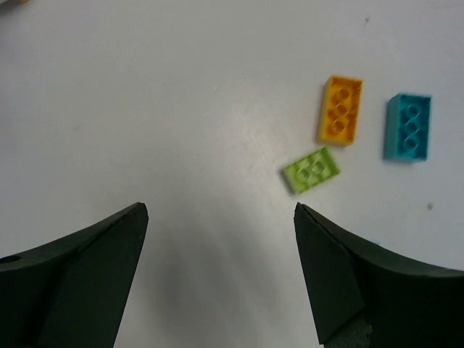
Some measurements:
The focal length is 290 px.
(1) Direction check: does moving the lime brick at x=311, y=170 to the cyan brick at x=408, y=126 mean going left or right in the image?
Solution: right
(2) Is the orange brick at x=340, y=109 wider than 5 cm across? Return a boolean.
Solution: false
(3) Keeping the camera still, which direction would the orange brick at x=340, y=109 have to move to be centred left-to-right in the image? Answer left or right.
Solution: left
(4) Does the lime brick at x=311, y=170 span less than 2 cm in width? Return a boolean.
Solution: false
